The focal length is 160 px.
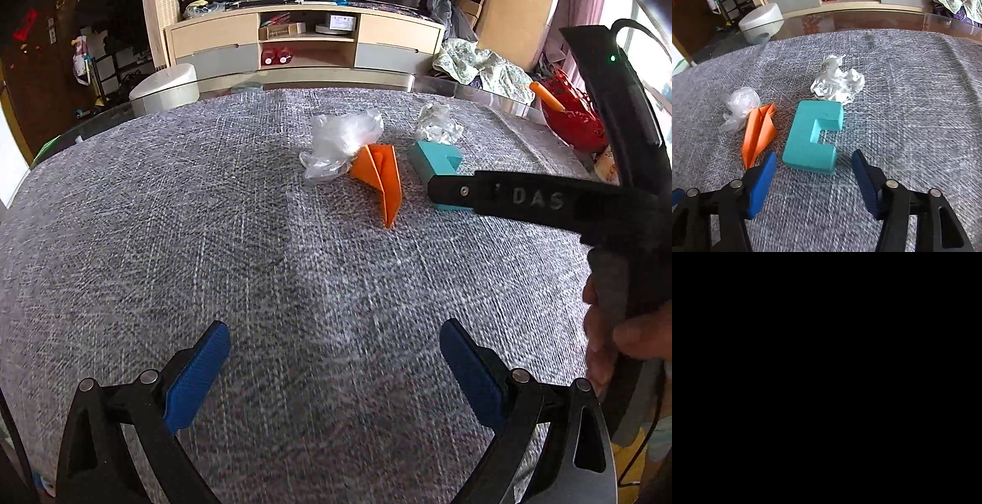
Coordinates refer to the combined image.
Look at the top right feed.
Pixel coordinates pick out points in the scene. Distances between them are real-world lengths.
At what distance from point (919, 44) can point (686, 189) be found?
384 millimetres

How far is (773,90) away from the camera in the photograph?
0.181 meters

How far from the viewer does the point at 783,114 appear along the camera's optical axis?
16.2 cm

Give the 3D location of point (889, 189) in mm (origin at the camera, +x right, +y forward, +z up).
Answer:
(33, 73, -33)

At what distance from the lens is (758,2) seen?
3.118ft

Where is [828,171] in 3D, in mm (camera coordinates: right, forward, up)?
(2, 113, -34)

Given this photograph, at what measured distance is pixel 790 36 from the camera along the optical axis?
0.823 ft

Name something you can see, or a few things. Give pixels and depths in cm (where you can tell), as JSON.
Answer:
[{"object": "crumpled clear plastic bag", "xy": [741, 107]}, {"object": "folded orange paper dart", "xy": [759, 134], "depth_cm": 14.2}, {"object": "teal C-shaped foam block", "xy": [805, 135], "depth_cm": 12.3}, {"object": "crumpled white paper wad", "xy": [836, 81], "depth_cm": 13.3}]

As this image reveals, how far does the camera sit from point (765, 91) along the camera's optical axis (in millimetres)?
183

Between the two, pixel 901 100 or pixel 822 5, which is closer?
pixel 901 100

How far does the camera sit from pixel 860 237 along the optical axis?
9.6cm

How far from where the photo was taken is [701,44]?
136.0 centimetres

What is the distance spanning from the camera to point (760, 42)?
265mm

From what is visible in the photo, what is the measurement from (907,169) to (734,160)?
0.538 feet

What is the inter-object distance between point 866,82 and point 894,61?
0.171ft

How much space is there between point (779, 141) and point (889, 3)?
1.358m

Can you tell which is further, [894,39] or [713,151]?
[894,39]

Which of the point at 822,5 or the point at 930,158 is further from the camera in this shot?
the point at 822,5
